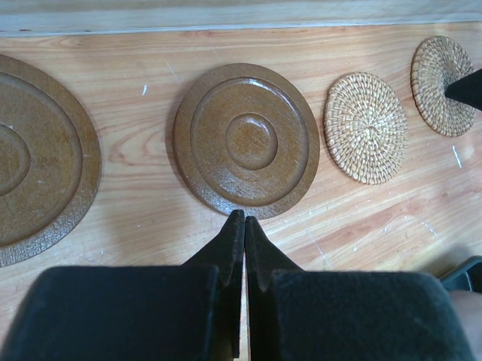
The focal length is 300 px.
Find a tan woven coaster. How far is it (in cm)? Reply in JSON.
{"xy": [365, 119], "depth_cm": 25.5}
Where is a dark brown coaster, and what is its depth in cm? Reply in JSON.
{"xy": [246, 138], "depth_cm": 20.6}
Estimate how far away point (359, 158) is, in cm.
24.9
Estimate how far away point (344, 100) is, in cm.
24.5
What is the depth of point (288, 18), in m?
0.22
